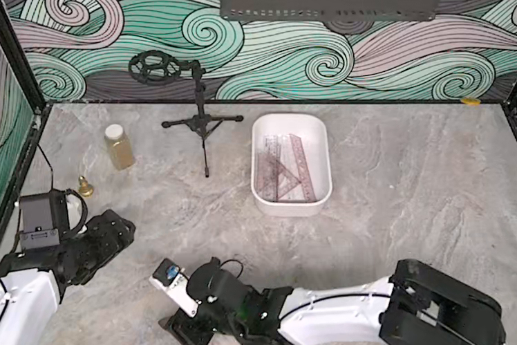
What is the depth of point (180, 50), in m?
1.17
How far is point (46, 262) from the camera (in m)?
0.60
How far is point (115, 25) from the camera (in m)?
1.12
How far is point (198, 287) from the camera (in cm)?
69.0
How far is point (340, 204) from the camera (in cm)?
104.8
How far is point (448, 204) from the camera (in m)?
1.05
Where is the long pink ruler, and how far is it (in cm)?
(305, 175), 108.6 cm
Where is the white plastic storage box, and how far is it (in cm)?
(291, 157), 112.4 cm
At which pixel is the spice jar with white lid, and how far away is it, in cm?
(123, 155), 108.5 cm
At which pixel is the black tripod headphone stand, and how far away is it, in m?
(159, 67), 0.943 m
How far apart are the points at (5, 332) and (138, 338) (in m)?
0.41
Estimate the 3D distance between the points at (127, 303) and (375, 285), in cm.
52.7
